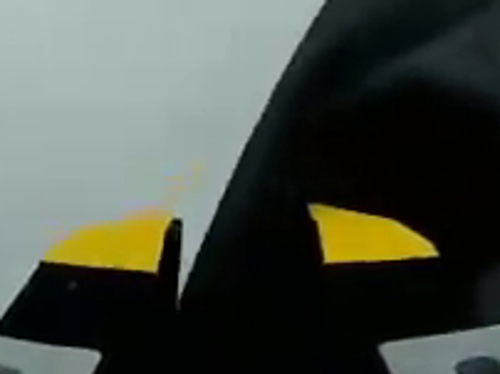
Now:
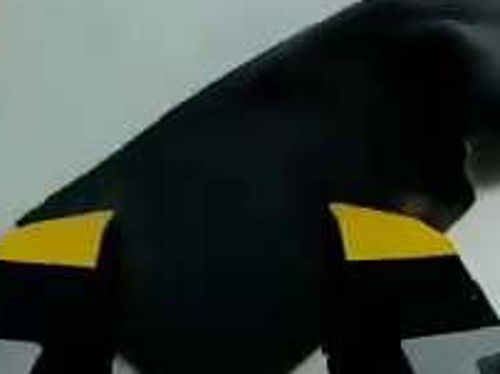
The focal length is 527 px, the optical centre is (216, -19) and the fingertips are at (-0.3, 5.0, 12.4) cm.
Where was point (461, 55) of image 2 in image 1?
[459, 99]
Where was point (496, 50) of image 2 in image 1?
[486, 67]
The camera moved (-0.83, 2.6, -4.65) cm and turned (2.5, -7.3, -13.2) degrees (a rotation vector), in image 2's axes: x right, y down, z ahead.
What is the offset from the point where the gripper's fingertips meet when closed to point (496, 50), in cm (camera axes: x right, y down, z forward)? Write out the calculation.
Same point in image 1: (486, 67)
Lens distortion: large, but it has little effect on this depth
Without the rotation = (486, 67) rotated by (-2.5, 7.3, 13.2) degrees = (547, 171)
Shift in y = 171 − 50 = 121 px
Pixels from centre = 171 − (-19) = 190 px
Depth = (focal length × move down − pixels from centre × move ahead) / shift = (527 × 2.6 − 190 × (-4.65)) / 121 = (1370.2 − (-883.5)) / 121 = 2253.7 / 121 = 18.6 cm
Right of the camera ≈ 11.1 cm
Down from the camera ≈ 2.7 cm
Offset = (right, down, depth) − fingertips = (11.1, 2.7, 18.6) − (-0.3, 5.0, 12.4) = (11.4, -2.3, 6.2) cm
Would closing now pinch that exact spot? no
